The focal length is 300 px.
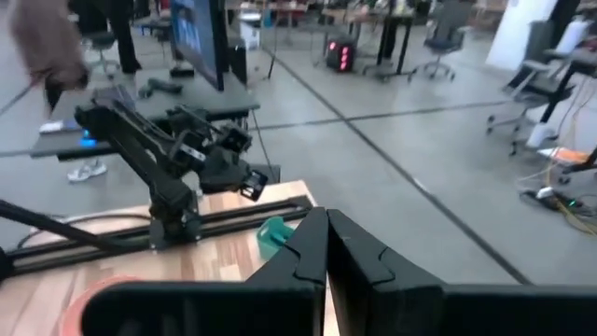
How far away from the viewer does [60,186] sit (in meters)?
2.336

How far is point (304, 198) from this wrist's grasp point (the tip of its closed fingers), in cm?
82.6

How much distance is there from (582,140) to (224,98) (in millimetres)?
3408

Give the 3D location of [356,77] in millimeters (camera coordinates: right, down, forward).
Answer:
(1004, -1547, 5169)

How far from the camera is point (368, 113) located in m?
3.889

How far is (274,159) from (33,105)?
3.003 meters

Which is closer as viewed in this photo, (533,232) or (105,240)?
(105,240)

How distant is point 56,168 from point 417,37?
6.020m

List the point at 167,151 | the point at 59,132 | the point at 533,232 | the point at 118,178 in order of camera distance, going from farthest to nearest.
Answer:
the point at 118,178 → the point at 533,232 → the point at 59,132 → the point at 167,151

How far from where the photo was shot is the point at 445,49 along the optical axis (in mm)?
5020

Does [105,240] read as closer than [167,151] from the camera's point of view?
No

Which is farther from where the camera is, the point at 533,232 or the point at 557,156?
the point at 557,156

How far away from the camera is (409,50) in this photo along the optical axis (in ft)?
19.256

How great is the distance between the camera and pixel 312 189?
2466mm

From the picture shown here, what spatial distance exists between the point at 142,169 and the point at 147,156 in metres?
0.035

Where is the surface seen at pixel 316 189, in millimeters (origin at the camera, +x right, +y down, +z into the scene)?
(152, 172, 2471)

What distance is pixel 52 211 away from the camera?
6.914 ft

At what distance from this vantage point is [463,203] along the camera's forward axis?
2.440 metres

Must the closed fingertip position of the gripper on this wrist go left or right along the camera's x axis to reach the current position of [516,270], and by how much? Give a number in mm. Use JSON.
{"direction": "right", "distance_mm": 1367}

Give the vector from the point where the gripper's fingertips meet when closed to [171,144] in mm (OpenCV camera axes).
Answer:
(-276, -70, 525)

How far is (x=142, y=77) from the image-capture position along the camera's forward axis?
1.472m

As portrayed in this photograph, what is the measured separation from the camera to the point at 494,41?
16.719ft

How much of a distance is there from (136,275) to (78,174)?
2.264 meters

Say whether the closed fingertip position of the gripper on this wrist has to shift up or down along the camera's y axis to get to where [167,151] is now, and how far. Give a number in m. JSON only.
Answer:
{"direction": "up", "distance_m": 0.053}

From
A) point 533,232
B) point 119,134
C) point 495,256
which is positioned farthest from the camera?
point 533,232

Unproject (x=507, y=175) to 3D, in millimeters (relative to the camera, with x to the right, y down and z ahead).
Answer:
(1980, 68, 2836)

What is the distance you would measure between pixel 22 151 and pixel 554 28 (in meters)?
5.085
